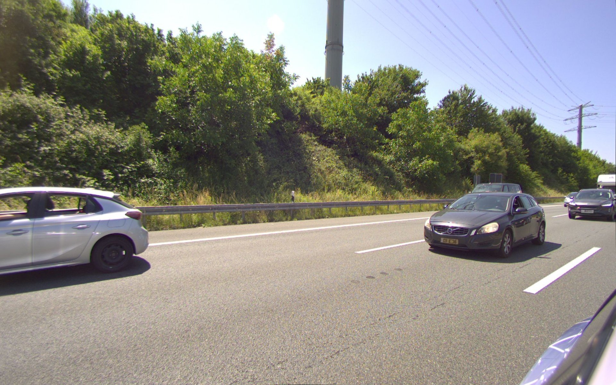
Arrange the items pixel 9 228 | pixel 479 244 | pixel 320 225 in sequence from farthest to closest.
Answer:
pixel 320 225, pixel 479 244, pixel 9 228

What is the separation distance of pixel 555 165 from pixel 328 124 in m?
75.7

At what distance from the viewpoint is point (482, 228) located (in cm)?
683

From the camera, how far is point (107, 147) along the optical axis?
13.9 metres

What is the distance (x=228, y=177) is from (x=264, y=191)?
2326 mm

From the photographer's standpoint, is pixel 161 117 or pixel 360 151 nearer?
pixel 161 117

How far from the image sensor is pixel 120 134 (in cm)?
1475

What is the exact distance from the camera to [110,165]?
534 inches

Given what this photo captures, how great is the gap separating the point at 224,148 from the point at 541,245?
1522 cm

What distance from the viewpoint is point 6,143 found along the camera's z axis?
39.5ft

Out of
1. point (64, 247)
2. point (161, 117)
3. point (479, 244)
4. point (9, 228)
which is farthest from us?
point (161, 117)

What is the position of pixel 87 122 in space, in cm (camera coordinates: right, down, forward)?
(-1066, -316, 1570)

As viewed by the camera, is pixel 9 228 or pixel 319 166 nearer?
pixel 9 228

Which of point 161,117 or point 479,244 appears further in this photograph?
point 161,117

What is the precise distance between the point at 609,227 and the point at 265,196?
604 inches

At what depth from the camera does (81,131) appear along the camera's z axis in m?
14.2

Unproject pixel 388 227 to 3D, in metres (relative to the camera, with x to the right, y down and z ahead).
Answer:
(3.23, 1.42, 12.25)

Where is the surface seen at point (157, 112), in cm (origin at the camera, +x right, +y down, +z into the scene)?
(-819, -407, 1774)

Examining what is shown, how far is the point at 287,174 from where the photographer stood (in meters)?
21.1

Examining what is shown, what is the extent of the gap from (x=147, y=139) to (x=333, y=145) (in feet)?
54.1

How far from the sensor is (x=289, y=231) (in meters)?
11.0

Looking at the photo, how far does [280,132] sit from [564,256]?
19.9 metres

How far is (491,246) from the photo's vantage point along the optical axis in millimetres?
6844
